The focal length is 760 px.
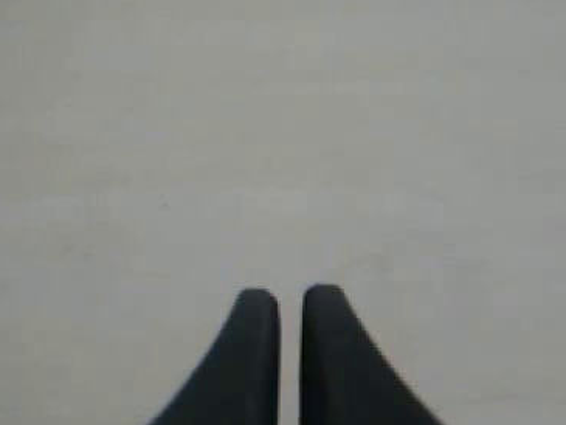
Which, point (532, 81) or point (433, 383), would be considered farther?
point (532, 81)

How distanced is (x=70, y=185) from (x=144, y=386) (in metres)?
0.137

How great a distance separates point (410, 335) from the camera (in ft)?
1.042

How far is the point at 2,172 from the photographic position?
0.421 metres

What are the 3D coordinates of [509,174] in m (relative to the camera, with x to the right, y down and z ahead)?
(0.112, -0.019, 0.379)

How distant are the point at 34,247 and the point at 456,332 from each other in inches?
7.99

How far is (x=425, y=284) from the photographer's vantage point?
33.5 centimetres

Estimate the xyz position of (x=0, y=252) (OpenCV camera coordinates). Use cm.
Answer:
(-13.7, 1.9, 37.7)

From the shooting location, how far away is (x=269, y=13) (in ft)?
1.700

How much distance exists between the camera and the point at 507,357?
0.306m

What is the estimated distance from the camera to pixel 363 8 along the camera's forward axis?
1.669 ft

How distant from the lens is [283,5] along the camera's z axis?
52.3cm

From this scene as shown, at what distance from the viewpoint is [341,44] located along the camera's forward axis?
0.480 metres

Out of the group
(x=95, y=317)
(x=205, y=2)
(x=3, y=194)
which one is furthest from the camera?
(x=205, y=2)

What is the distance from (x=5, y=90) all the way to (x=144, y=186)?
14.4cm

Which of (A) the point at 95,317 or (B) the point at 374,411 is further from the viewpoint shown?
(A) the point at 95,317

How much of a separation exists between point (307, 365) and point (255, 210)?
28.1 cm

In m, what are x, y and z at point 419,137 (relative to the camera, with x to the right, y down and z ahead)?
(0.073, -0.040, 0.406)

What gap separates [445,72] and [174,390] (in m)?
0.246

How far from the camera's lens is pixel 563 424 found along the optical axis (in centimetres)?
28.4

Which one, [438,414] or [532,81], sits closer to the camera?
[438,414]

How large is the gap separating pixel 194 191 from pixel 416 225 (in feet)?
0.375

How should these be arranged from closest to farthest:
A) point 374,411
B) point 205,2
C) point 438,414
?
point 374,411 < point 438,414 < point 205,2
